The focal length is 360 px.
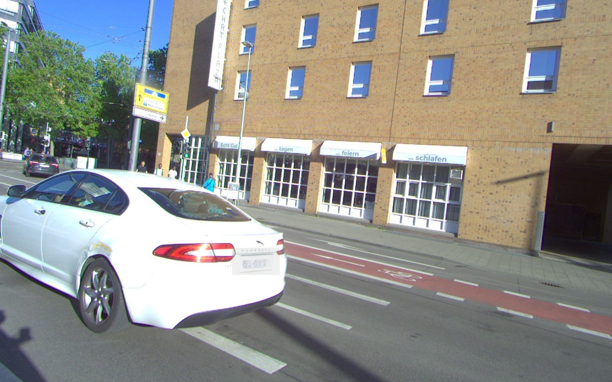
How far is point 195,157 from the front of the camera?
2819cm

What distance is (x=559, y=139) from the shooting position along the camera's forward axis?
13999 millimetres

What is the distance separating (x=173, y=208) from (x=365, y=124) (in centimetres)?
1566

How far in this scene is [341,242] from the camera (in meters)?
12.4

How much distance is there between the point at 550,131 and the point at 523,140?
918mm

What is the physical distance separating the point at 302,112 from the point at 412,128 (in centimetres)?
614

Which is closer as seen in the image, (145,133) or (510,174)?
(510,174)

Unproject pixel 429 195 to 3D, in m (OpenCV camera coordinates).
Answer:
(5.64, 0.21, 16.71)

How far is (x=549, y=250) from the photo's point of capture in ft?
52.1

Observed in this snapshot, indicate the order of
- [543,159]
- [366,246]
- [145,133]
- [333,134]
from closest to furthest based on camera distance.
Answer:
[366,246] → [543,159] → [333,134] → [145,133]

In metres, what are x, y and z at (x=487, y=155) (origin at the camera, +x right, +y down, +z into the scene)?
(7.55, -1.42, 15.23)

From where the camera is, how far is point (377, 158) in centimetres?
1736

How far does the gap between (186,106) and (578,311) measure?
23.8 meters

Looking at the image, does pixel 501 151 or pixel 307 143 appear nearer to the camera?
pixel 501 151

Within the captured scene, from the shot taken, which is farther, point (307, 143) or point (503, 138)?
point (307, 143)

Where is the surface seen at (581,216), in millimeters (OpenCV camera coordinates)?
(18417, 1602, 24442)

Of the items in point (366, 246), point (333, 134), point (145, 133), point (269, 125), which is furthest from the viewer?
point (145, 133)

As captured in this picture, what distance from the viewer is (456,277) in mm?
8799

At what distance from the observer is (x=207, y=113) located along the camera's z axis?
78.5 ft

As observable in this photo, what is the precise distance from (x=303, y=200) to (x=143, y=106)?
10.7 m

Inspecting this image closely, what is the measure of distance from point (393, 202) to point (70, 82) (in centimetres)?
5902

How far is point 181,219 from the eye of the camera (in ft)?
10.6

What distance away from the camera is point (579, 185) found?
26.9 meters
